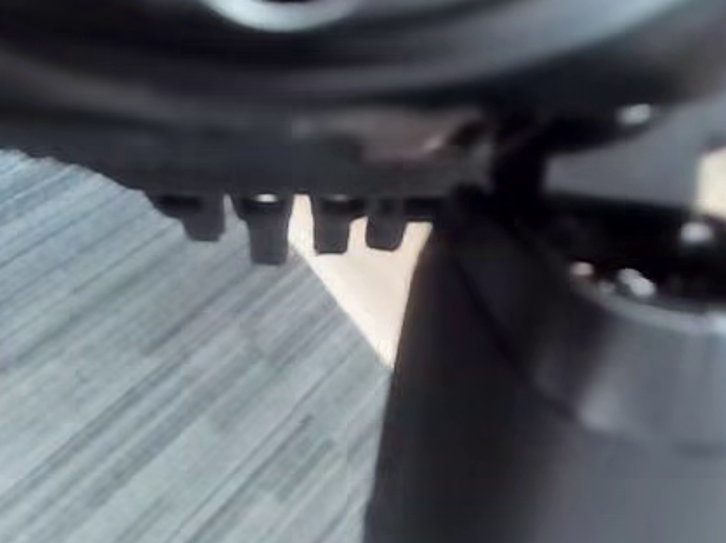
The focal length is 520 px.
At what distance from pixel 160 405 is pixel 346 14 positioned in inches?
21.81

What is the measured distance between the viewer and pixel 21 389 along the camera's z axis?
0.472 m

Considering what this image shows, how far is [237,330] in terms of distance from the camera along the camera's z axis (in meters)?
0.583

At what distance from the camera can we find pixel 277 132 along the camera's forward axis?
0.167 feet

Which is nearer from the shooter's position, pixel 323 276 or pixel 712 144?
pixel 712 144

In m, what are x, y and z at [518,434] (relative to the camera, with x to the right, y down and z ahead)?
(0.013, 0.014, 0.046)

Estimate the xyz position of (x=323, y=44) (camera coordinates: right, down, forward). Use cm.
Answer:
(-0.3, -2.0, 4.5)

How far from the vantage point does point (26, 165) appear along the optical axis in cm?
50.8

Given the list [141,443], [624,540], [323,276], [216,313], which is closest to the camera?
[624,540]

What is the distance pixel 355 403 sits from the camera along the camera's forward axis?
2.087 ft

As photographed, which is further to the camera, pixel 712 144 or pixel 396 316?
pixel 396 316

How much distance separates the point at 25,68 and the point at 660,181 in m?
0.060

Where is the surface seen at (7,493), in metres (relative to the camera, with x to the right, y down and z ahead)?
(-0.327, 0.206, 0.453)

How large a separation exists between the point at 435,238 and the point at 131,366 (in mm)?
539

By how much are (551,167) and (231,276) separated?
0.567m

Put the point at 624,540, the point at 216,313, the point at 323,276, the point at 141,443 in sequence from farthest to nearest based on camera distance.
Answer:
the point at 323,276, the point at 216,313, the point at 141,443, the point at 624,540

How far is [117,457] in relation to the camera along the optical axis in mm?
501

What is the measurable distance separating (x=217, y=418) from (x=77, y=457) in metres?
0.140

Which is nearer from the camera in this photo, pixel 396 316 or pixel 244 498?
pixel 244 498

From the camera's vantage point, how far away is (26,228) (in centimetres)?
49.8

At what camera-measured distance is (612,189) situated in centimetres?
5.1

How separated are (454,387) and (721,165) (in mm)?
293

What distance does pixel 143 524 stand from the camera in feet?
1.648
